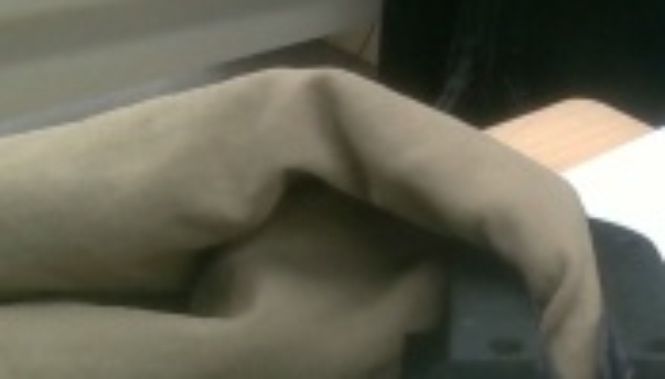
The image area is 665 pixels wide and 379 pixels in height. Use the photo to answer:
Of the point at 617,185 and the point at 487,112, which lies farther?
the point at 487,112

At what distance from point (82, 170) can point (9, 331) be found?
0.069 ft

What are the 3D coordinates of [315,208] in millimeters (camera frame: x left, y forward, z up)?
(2, 112, -3)

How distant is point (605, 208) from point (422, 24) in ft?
3.668

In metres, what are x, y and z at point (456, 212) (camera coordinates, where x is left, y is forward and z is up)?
(-0.015, 0.095, -0.003)

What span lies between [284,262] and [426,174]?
23 mm

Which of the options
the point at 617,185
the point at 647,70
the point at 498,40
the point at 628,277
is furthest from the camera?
the point at 498,40

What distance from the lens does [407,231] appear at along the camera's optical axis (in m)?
0.112

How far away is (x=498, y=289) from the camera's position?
90 mm

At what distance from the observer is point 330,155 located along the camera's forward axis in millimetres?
102

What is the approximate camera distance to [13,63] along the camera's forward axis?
1.461 m

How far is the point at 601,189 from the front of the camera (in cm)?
53.8

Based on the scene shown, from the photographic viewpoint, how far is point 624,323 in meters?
0.081

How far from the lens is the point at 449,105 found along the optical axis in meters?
1.604

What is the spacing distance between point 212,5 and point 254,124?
1597 millimetres

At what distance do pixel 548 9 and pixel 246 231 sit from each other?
145.2cm

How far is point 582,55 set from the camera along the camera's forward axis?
1418 millimetres

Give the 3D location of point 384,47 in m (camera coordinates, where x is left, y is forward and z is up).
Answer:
(-0.107, 1.653, 0.276)

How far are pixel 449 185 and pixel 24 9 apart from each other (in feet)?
4.784

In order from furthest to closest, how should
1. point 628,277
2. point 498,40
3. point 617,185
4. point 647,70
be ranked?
1. point 498,40
2. point 647,70
3. point 617,185
4. point 628,277

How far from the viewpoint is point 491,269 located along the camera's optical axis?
0.311ft

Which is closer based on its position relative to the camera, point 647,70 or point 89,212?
point 89,212
